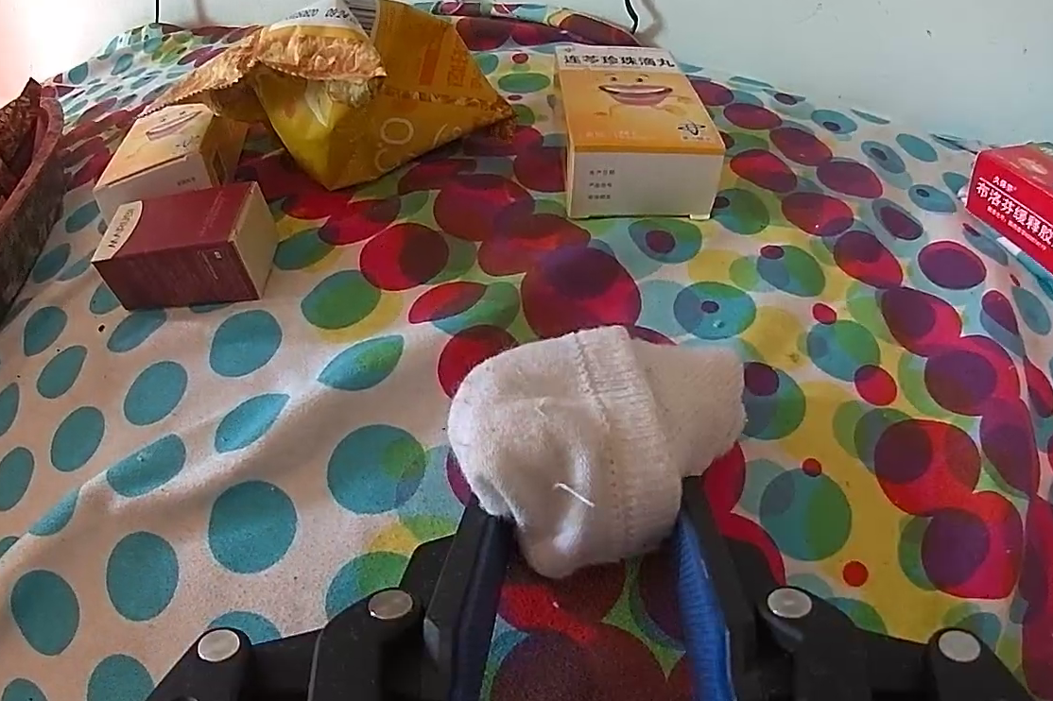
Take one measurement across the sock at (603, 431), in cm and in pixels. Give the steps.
Real size ≈ 4.6 cm
Edges: (574, 332), (639, 553)
Apparent size = √((639 − 574)² + (553 − 332)²) = 230 px
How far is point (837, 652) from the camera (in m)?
0.065
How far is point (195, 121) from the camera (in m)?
0.183
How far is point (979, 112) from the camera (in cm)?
25.0
